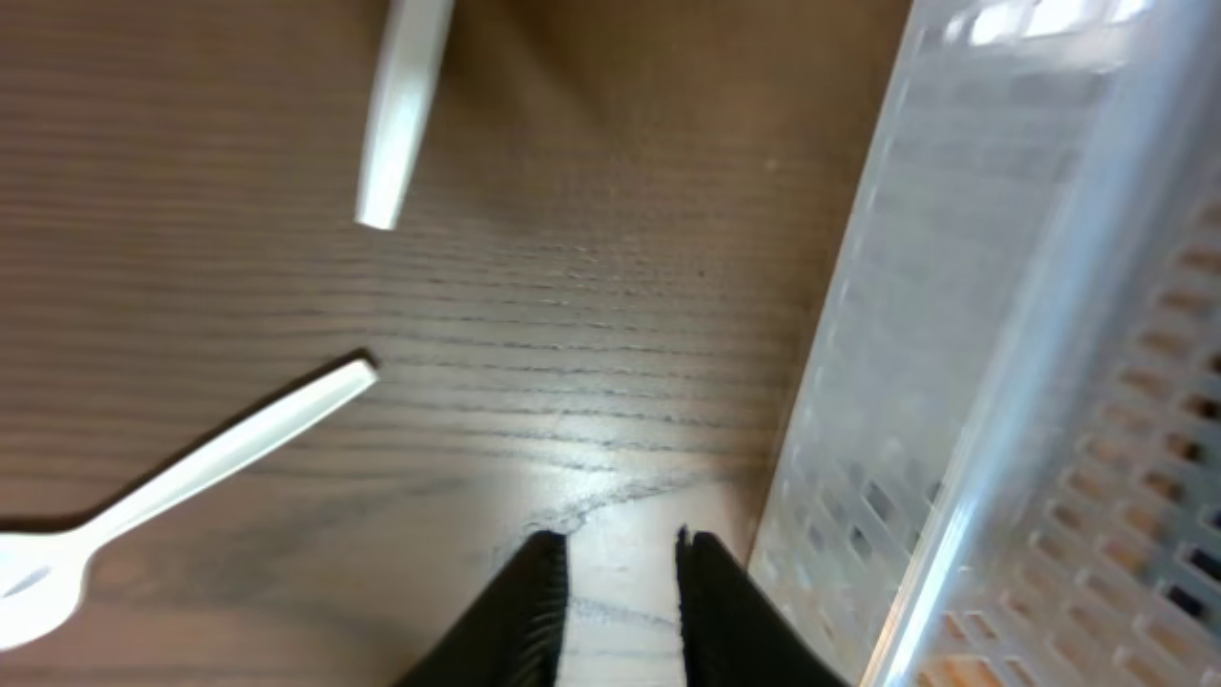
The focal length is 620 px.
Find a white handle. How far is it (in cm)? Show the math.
Position in the image: (290, 416)
Edge pixels: (77, 545), (370, 366)
Size in the image = sqrt((370 - 77)^2 + (545 - 366)^2) = 343 px
Real size ≈ 10.5 cm
Distance = focal length * real size / size in the image = 620 * 10.5 / 343 = 19.0 cm
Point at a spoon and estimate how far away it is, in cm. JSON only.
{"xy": [44, 560], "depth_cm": 18.3}
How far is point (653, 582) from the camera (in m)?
0.224
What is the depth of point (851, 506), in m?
0.203
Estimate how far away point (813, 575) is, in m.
0.229
